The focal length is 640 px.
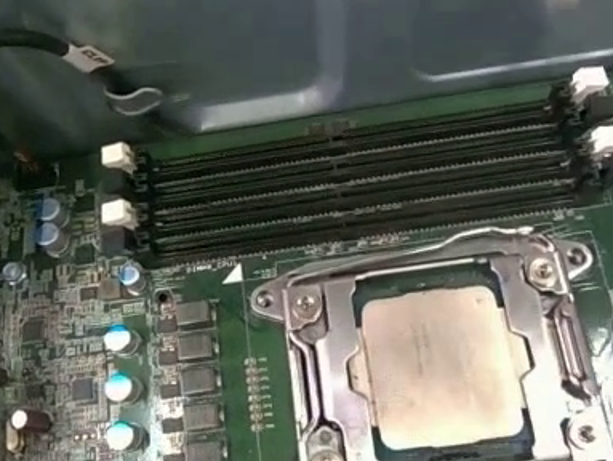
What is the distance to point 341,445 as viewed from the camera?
17.4 cm

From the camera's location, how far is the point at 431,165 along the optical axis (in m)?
0.21

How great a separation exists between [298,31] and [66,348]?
121mm

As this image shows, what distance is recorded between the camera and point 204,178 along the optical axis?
0.700 ft

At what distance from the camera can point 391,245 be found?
0.20 metres

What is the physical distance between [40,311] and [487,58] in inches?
6.52

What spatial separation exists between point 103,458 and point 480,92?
0.555ft

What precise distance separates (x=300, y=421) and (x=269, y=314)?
0.03 m

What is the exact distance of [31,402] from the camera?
7.47 inches

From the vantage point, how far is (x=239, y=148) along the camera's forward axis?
8.51 inches

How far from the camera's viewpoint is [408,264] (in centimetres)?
19.5

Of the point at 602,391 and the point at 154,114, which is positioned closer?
the point at 602,391

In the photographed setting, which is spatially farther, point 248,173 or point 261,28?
point 248,173

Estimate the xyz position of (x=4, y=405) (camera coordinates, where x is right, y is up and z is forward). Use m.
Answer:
(-0.095, -0.055, 0.190)

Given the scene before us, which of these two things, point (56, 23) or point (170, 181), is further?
point (170, 181)

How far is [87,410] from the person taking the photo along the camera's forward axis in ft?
0.61

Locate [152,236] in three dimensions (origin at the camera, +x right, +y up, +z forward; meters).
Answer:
(-0.049, -0.002, 0.200)

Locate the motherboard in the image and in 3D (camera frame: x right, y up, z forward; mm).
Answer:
(88,365), at (-68, -42, 193)
